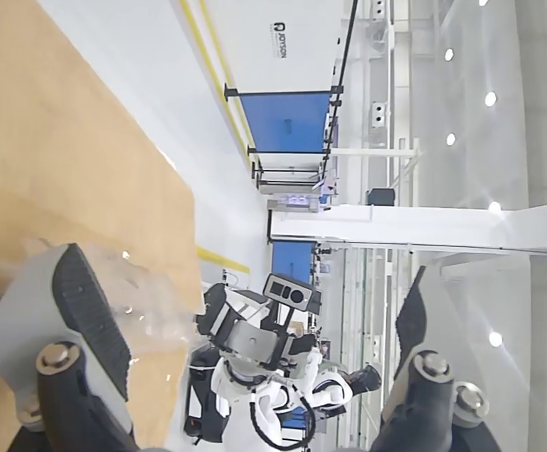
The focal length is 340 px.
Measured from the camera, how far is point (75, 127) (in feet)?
0.51

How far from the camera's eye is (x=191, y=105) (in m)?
2.63

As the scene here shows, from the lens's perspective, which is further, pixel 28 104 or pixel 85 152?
pixel 85 152

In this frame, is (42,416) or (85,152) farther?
(85,152)

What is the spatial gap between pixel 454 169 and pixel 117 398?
8341 mm

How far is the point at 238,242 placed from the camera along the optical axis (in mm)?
4608

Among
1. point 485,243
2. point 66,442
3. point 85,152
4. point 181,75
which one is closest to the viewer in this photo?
point 66,442

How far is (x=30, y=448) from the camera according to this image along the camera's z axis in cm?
7.1

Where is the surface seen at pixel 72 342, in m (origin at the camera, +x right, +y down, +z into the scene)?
(-0.049, 0.028, 0.077)

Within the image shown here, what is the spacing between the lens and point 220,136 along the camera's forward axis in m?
3.49

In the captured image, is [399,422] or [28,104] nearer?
[399,422]

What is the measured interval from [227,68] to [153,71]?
4.282 ft

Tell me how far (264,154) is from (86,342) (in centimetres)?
498.4

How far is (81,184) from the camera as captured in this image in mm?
160

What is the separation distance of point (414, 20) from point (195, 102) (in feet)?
23.06

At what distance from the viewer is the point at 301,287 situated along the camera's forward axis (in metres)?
0.45

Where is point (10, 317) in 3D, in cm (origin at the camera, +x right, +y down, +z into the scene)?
(-6.4, 2.2, 7.5)

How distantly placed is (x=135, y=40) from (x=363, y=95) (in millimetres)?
6315

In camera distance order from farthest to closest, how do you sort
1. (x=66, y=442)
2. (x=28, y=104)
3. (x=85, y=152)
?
(x=85, y=152) → (x=28, y=104) → (x=66, y=442)

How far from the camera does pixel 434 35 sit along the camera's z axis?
766.1cm

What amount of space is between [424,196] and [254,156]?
4.17 metres

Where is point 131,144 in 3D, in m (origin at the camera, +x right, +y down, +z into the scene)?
(-0.089, -0.051, 0.212)

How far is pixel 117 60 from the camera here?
61.25 inches
